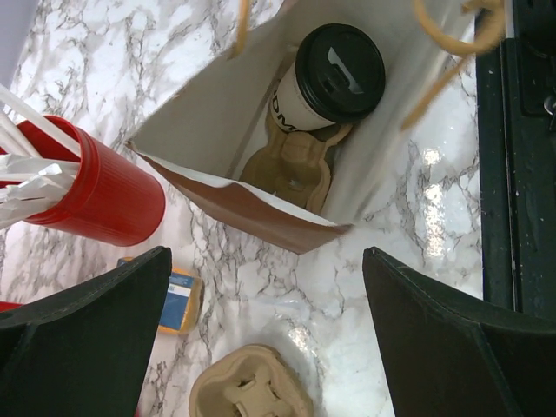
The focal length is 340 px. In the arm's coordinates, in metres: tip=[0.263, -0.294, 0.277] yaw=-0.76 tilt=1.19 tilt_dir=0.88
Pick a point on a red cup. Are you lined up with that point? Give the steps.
Red cup: at (113, 204)
Spot straight below the gripper: (318, 294)
Offset right in the picture: about -0.204 m
Offset up in the picture: about 0.090 m
Picture right, in the arm's axes = (cos(yaw), sin(yaw)) = (cos(-0.76), sin(-0.76)) = (0.725, -0.689)
Picture up, in the arm's axes = (-sin(yaw), cos(yaw)) = (0.689, 0.725)
Move = offset right * picture right + offset up * picture up = -0.204 * (0.725, -0.689) + 0.090 * (0.689, 0.725) = (-0.086, 0.206) m
Target = tip + move = (0.263, -0.294) + (-0.086, 0.206) = (0.177, -0.088) m
Distance to move = sqrt((-0.086)^2 + 0.206^2) = 0.223 m
Lined up (within 0.02 m)? 0.223 >= 0.02, so no
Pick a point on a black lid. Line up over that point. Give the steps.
Black lid: at (340, 77)
Spot straight below the gripper: (318, 294)
Offset right in the picture: about 0.040 m
Offset up in the picture: about 0.173 m
Picture right, in the arm's axes = (cos(yaw), sin(yaw)) = (cos(-0.76), sin(-0.76)) = (0.725, -0.689)
Picture up, in the arm's axes = (-sin(yaw), cos(yaw)) = (0.689, 0.725)
Move = offset right * picture right + offset up * picture up = 0.040 * (0.725, -0.689) + 0.173 * (0.689, 0.725) = (0.148, 0.098) m
Target = tip + move = (0.263, -0.294) + (0.148, 0.098) = (0.411, -0.196) m
Distance to move = sqrt(0.148^2 + 0.098^2) = 0.178 m
Lined up already (within 0.02 m)? 0.178 >= 0.02, so no
